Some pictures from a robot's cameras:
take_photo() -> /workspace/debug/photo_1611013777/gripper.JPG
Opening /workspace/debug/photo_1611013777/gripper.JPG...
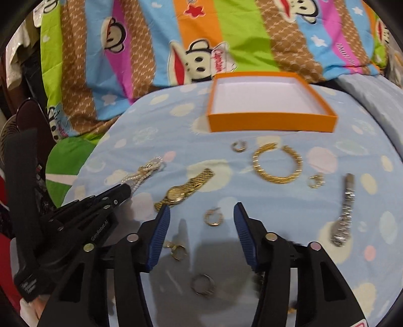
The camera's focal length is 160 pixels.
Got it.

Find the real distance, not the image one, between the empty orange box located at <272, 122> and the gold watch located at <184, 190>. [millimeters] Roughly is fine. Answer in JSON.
{"value_mm": 150}
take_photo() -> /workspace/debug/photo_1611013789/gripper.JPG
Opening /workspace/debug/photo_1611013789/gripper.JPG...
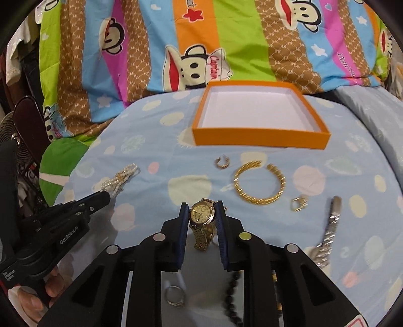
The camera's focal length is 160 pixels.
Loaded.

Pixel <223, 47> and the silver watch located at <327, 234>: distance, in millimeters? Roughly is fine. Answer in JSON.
{"value_mm": 508}
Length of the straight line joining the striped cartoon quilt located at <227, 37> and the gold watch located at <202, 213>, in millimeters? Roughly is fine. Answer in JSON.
{"value_mm": 501}
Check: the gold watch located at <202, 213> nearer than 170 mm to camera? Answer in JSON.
{"value": true}
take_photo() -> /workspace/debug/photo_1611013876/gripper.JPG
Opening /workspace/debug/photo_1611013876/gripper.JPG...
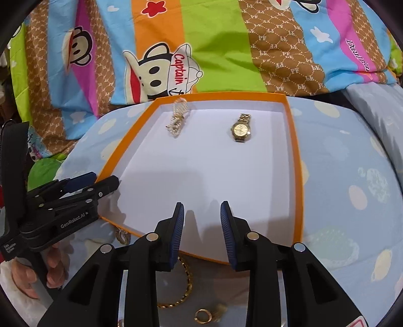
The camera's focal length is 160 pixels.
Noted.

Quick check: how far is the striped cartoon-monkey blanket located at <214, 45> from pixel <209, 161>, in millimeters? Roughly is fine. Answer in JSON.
{"value_mm": 290}
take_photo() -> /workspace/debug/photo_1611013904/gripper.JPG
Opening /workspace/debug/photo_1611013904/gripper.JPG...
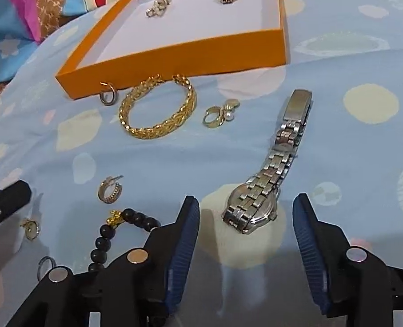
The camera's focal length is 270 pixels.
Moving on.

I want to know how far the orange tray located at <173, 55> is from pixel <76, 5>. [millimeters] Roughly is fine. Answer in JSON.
{"value_mm": 436}
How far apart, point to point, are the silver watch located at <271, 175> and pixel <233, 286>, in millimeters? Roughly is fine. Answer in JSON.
{"value_mm": 57}
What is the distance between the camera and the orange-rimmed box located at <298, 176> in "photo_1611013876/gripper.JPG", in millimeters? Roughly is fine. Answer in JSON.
{"value_mm": 123}
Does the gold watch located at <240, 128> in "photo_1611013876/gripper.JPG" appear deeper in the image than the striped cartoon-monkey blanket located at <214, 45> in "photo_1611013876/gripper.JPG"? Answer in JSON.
{"value": false}
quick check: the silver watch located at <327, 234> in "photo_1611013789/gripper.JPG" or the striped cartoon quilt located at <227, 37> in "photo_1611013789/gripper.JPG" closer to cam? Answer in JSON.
{"value": "silver watch"}
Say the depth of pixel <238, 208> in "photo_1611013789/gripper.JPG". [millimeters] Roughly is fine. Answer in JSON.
{"value_mm": 158}
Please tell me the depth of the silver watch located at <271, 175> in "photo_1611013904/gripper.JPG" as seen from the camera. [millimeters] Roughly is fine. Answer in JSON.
{"value_mm": 135}
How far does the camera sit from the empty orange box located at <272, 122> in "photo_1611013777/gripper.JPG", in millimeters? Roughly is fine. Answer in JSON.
{"value_mm": 196}
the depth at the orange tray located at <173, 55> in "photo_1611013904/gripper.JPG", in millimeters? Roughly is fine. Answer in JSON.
{"value_mm": 188}
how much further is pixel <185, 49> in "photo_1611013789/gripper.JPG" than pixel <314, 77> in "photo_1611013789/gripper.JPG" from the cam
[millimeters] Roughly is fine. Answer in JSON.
{"value_mm": 75}
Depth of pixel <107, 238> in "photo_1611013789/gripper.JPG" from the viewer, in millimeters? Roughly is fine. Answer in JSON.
{"value_mm": 155}
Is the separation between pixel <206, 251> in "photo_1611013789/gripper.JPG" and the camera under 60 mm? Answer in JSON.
{"value": false}
